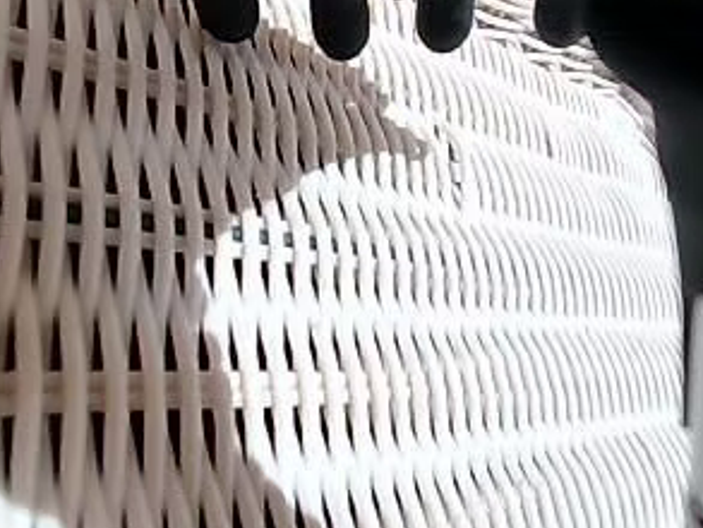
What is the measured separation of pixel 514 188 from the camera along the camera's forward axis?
8.90 inches

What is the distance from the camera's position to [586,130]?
10.62 inches

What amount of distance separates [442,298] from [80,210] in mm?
91

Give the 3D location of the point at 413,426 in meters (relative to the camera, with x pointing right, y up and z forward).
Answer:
(0.013, -0.035, 0.162)

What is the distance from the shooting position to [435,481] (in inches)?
6.33

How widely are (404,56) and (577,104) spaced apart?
0.090 m

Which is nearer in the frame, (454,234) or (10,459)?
(10,459)

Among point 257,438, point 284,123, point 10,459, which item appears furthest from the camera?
point 284,123

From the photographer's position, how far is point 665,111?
60mm

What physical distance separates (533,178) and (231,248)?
123 millimetres

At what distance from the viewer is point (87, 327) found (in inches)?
4.73

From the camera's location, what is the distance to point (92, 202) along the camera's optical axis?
0.129 metres

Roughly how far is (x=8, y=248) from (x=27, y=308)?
10mm

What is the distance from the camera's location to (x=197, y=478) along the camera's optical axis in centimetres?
12.3

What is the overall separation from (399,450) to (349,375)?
0.019 m

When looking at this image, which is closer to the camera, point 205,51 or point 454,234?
point 205,51

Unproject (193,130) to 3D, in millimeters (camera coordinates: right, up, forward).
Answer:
(-32, 27, 150)

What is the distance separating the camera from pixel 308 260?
0.159m

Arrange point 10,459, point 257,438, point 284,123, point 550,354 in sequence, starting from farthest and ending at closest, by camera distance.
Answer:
1. point 550,354
2. point 284,123
3. point 257,438
4. point 10,459

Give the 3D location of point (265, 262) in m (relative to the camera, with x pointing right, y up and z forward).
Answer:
(-0.017, 0.000, 0.150)

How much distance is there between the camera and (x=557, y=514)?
7.21 inches

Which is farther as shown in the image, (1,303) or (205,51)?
(205,51)

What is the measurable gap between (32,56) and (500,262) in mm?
128
